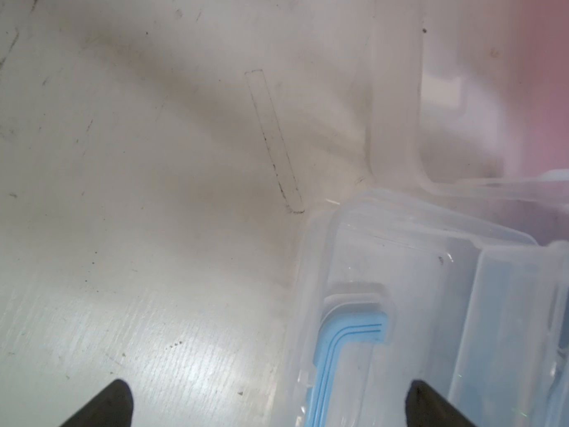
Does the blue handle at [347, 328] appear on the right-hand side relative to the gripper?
yes
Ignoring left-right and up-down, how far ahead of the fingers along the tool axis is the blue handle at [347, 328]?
Still 0.094 m.
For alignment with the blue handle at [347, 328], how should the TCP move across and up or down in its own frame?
It's 0.057 m right and 0.062 m down.
